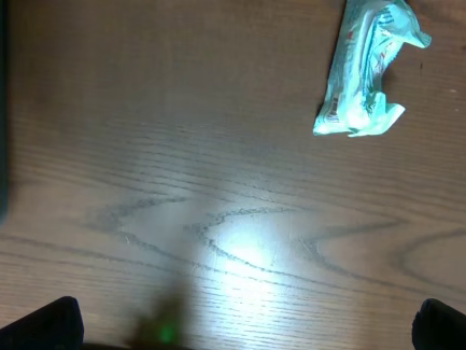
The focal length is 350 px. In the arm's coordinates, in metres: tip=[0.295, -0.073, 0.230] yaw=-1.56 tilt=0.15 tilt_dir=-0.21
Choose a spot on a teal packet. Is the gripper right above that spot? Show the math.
Teal packet: at (380, 26)
Spot straight below the gripper: (236, 151)
Gap right in the picture ≈ 0.101 m
Gap up in the picture ≈ 0.101 m
Picture right, in the arm's axes = (cos(yaw), sin(yaw)) = (cos(-1.56), sin(-1.56)) = (0.011, -1.000)
Picture up, in the arm's axes = (-sin(yaw), cos(yaw)) = (1.000, 0.011)
Move = gap right · picture right + gap up · picture up = 0.101 · (0.011, -1.000) + 0.101 · (1.000, 0.011) = (0.102, -0.100) m
Target = tip + move = (0.295, -0.073) + (0.102, -0.100) = (0.397, -0.173) m
Distance to move = √(0.102² + (-0.100)²) = 0.143 m
Lined up (within 0.02 m)? 0.143 ≥ 0.02, so no
